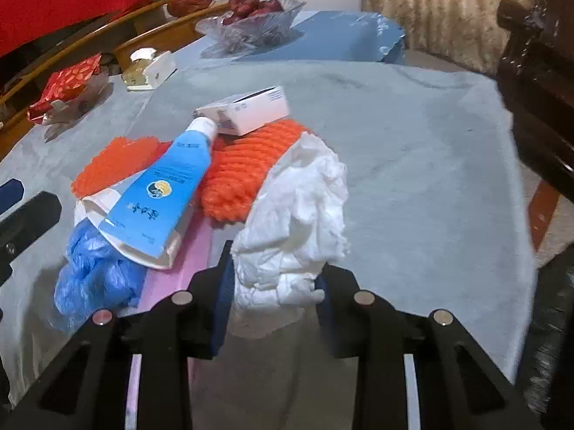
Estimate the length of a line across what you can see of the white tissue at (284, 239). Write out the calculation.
Real size: about 3.3 cm
Opposite edges: (246, 221), (328, 261)
Size in pixels = sqrt((328 - 246)^2 + (261 - 221)^2) = 91 px
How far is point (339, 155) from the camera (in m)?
0.24
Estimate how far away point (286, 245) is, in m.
0.09
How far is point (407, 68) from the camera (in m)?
0.31
